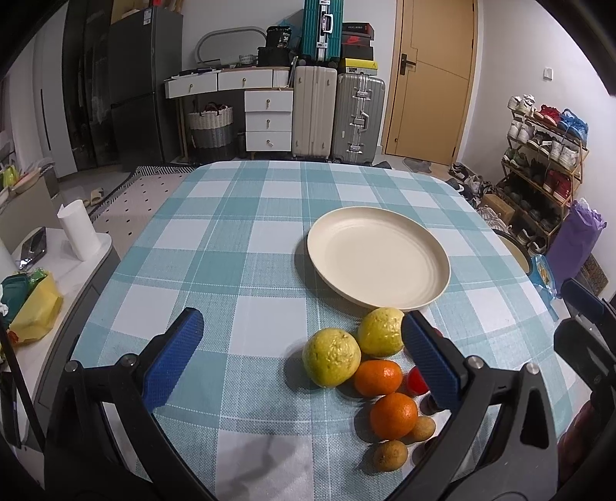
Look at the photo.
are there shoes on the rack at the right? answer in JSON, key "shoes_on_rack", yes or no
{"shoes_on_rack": "yes"}
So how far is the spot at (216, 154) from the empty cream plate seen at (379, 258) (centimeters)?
183 cm
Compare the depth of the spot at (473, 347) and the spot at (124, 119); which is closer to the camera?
the spot at (473, 347)
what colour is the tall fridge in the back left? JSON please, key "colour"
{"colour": "black"}
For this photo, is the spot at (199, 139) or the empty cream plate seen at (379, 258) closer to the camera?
the empty cream plate seen at (379, 258)
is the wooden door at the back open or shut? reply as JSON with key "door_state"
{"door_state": "shut"}
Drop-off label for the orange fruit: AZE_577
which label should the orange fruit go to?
The orange fruit should go to AZE_577.
